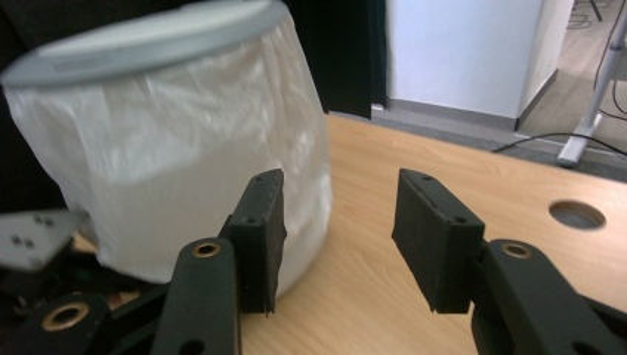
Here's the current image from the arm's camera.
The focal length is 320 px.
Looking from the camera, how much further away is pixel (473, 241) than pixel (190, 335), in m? ~0.023 metres.
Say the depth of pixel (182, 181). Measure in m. ~0.182 metres.
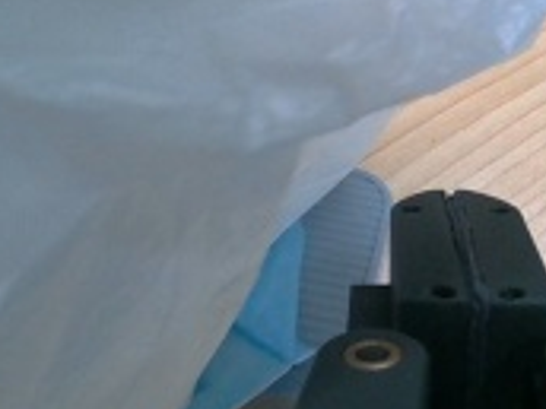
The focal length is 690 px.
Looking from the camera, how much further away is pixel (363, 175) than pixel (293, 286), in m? ~0.030 metres.
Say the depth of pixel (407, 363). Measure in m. ~0.072 metres.
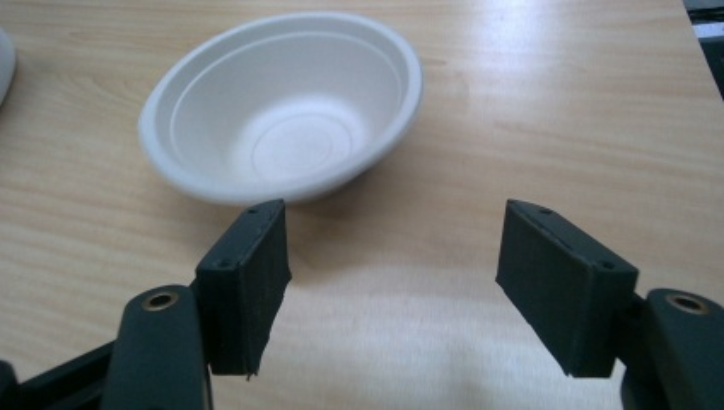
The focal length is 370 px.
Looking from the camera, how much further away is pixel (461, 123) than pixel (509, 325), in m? ~0.065 metres.
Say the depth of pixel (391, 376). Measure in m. ~0.139 metres.
